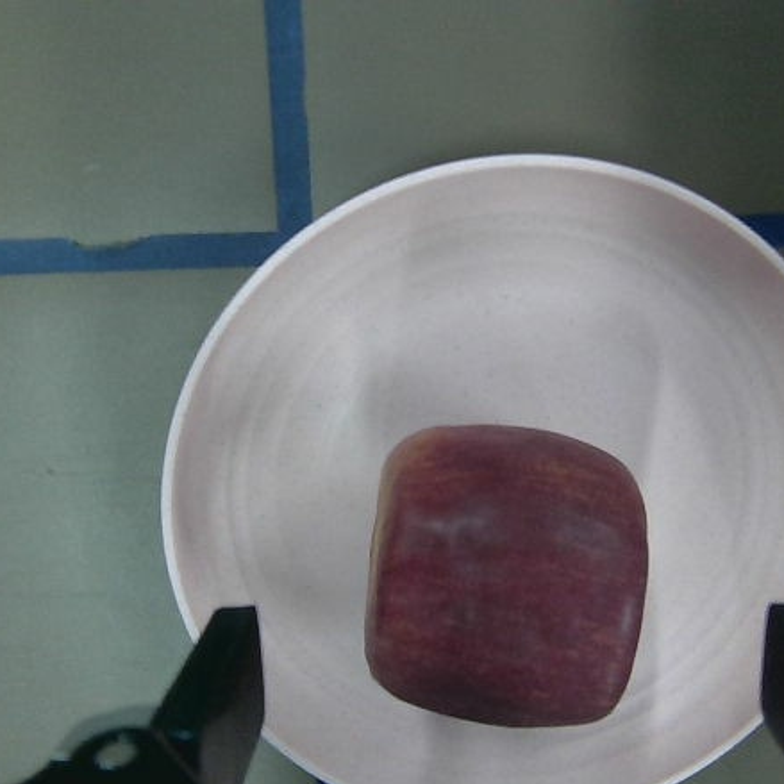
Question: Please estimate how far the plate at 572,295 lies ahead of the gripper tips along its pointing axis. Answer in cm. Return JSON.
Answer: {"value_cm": 9.1}

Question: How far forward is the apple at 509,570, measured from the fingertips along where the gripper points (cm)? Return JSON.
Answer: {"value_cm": 2.3}

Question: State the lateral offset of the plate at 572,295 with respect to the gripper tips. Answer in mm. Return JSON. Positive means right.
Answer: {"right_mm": 21}

